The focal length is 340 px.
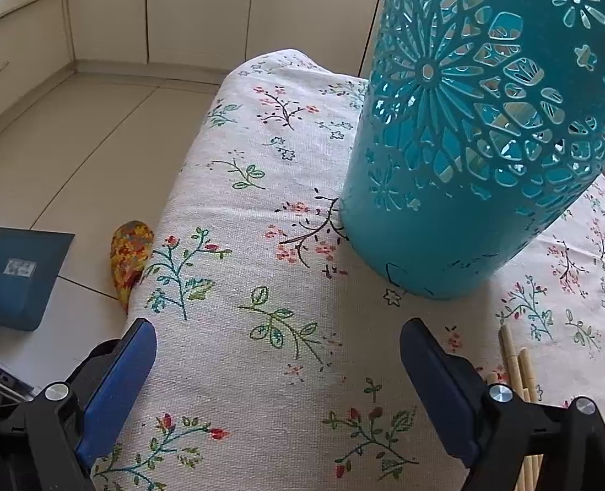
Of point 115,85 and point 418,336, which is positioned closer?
point 418,336

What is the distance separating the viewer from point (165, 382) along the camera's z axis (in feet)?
0.369

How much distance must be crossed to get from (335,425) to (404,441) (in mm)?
30

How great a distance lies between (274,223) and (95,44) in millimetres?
1319

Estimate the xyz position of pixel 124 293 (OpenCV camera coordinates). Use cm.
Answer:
(-30.5, 8.5, 52.3)

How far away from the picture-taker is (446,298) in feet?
0.528

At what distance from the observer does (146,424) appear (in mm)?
100

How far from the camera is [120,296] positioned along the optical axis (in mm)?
532

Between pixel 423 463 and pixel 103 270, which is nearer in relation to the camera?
pixel 423 463

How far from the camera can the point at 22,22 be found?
0.630m

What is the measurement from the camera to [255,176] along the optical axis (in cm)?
18.8

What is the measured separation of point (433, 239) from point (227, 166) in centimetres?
12.0

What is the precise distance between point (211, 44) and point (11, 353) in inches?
40.98

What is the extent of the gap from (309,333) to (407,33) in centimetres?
12.0

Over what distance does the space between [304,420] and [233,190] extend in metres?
0.120

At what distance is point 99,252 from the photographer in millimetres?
611

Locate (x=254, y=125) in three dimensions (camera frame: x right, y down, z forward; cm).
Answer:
(-3.2, -8.1, 21.8)

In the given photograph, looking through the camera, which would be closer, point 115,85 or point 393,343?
point 393,343

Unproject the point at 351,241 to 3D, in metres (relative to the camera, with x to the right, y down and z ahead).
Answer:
(0.025, -0.002, 0.172)

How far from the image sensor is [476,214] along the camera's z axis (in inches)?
4.39

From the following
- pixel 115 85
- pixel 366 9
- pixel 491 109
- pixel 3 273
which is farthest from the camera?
pixel 115 85

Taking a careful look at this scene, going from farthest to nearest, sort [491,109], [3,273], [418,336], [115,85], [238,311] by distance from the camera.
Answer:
[115,85] → [3,273] → [238,311] → [418,336] → [491,109]

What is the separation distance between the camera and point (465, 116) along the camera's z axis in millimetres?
91
